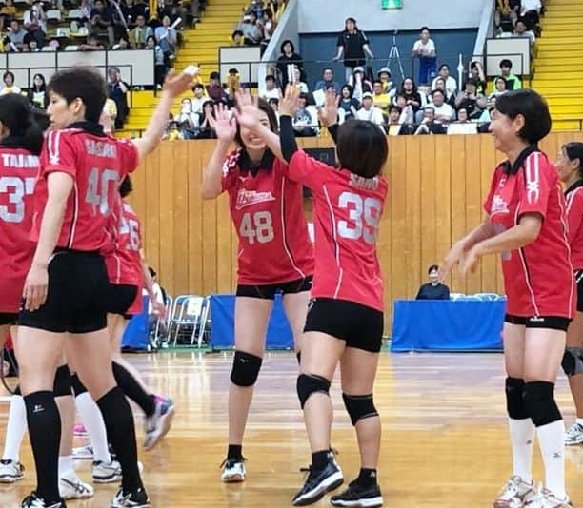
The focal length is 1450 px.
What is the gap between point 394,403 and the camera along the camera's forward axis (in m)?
12.1

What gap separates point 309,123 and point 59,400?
1808 cm

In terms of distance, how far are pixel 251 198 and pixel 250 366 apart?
86cm

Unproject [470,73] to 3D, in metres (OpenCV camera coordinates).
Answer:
(3.09, -3.12, 25.13)

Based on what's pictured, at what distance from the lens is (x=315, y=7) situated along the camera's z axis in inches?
1168

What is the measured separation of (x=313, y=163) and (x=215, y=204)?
18466mm

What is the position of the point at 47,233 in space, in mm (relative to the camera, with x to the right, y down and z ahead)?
(-977, -82, 5798)

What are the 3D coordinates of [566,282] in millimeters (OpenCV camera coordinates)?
(1205, 123, 6394)

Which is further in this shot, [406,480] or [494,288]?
[494,288]

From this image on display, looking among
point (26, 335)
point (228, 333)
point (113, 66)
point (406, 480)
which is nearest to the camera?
point (26, 335)

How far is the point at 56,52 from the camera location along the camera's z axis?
2754 centimetres

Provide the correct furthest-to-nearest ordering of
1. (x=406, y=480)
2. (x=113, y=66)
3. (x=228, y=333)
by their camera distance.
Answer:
(x=113, y=66) > (x=228, y=333) > (x=406, y=480)

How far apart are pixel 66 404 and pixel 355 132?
194cm

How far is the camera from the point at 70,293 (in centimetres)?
601

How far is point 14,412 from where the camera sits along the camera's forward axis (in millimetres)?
7328

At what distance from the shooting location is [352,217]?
21.4 ft

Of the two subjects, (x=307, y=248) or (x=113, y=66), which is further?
(x=113, y=66)

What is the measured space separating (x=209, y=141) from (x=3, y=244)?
61.1 feet

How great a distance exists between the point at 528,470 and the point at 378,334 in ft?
2.96

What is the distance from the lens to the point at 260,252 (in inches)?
295

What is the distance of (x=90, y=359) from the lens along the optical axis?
6.22 meters

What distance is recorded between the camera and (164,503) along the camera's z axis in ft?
21.7

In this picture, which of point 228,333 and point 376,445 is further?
point 228,333
